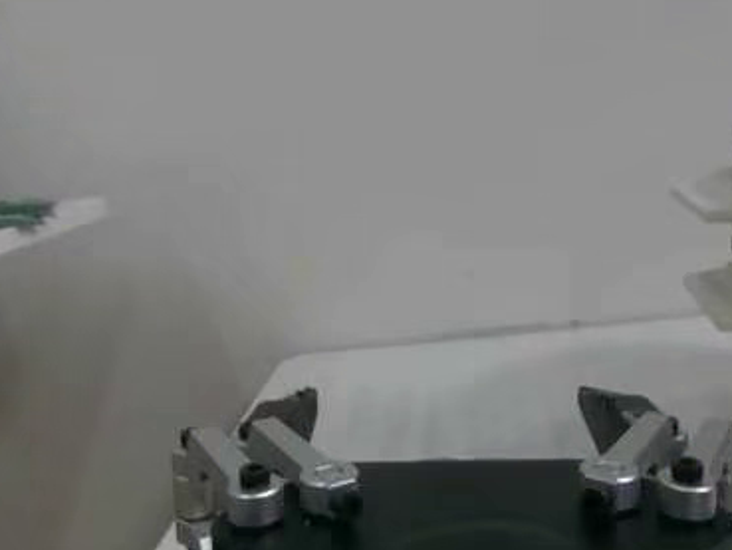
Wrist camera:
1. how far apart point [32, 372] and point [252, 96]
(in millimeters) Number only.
425
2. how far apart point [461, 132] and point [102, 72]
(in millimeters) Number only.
376
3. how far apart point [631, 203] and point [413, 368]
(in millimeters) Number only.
276
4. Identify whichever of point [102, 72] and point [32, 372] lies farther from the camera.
point [32, 372]
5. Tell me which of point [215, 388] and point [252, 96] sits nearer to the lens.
point [252, 96]
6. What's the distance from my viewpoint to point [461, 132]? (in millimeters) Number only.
646
